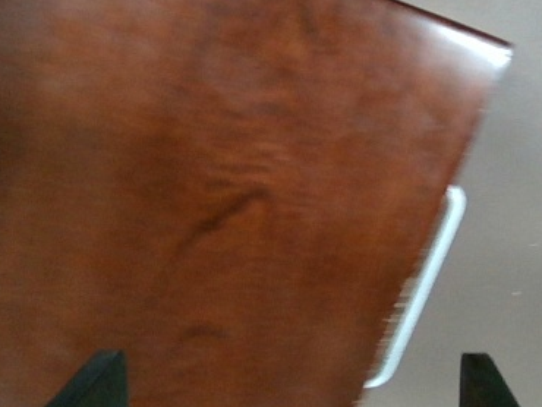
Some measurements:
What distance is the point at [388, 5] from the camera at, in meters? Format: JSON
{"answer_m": 0.274}
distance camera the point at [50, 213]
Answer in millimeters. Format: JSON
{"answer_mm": 310}
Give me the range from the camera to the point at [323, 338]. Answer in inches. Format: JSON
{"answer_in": 13.3}
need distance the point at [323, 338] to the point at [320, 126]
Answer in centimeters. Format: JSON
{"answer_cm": 12.7}
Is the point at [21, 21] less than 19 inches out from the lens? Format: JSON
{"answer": true}
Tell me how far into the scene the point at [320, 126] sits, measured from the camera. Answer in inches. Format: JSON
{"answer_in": 11.6}
